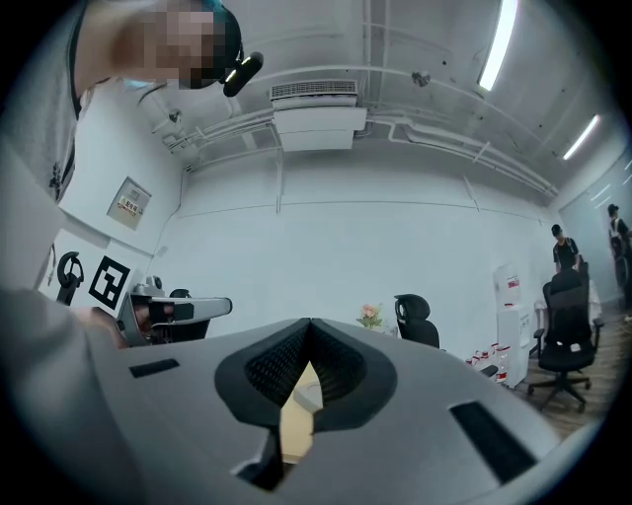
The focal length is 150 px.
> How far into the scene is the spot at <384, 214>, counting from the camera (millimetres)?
Close to 1470 millimetres.
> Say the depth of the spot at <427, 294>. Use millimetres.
Roughly 1140 millimetres.
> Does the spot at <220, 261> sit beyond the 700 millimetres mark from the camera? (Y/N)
Y.
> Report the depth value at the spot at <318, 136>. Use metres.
Estimated at 1.505 metres.
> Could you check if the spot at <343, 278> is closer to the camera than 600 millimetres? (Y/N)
N.
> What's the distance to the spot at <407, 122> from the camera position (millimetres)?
I'd say 1195 millimetres.
